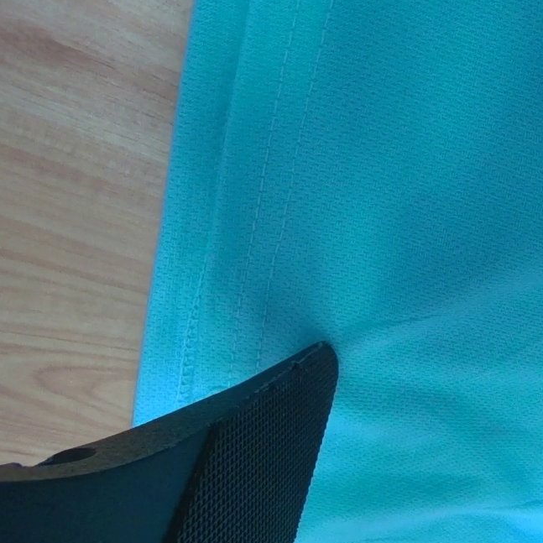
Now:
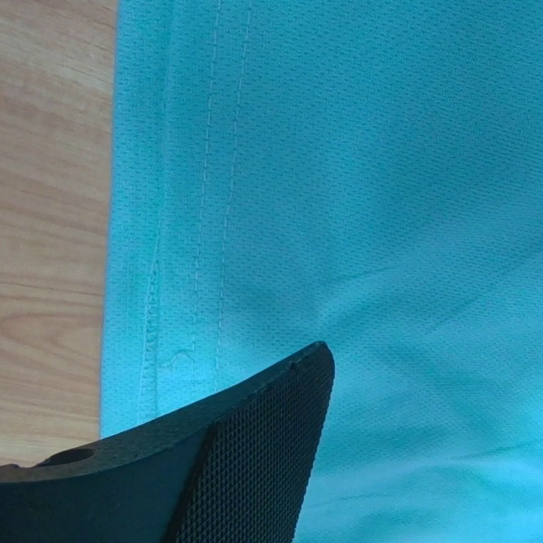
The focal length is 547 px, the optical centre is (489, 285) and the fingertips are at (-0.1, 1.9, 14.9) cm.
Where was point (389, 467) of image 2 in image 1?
[420, 512]
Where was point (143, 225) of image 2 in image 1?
[189, 259]
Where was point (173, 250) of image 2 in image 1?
[216, 286]
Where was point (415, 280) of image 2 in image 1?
[461, 327]
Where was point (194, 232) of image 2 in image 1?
[239, 269]
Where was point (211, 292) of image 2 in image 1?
[251, 332]
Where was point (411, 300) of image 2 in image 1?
[455, 346]
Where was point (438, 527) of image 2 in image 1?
out of view
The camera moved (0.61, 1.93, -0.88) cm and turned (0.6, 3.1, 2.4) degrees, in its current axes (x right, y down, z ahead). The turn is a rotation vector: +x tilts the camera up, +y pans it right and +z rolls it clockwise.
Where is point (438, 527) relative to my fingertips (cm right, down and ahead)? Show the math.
In image 1: out of view, so can't triangulate
Depth by eye ≈ 23.6 cm
Right of the camera = (x − centre x) × depth ÷ focal length = (438 − 489) × 23.6 ÷ 547 = -2.2 cm
Down from the camera = (y − centre y) × depth ÷ focal length = (527 − 285) × 23.6 ÷ 547 = 10.4 cm
From the fingertips = (right, down, depth) − fingertips = (-2.2, 10.4, 23.6) − (-0.1, 1.9, 14.9) = (-2.1, 8.5, 8.7) cm
Between the fingers? no
